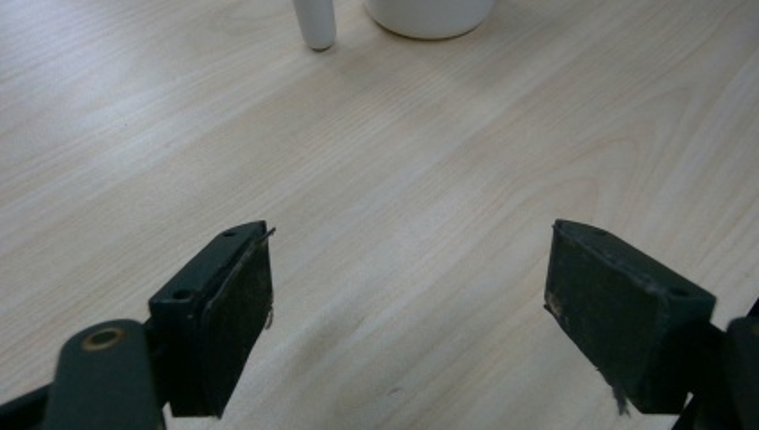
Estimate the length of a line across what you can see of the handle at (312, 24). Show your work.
Physical span: about 1.6 cm
Opposite edges: (300, 26), (333, 23)
Span in pixels = sqrt((333 - 300)^2 + (26 - 23)^2) = 33 px
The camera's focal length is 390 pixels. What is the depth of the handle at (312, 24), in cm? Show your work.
Depth = focal length * physical span / span in pixels = 390 * 1.6 / 33 = 18.9 cm
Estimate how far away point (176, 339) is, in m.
0.07
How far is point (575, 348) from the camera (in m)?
0.12
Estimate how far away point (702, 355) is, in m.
0.06
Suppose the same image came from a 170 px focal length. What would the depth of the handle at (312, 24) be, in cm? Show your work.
Depth = focal length * physical span / span in pixels = 170 * 1.6 / 33 = 8.2 cm
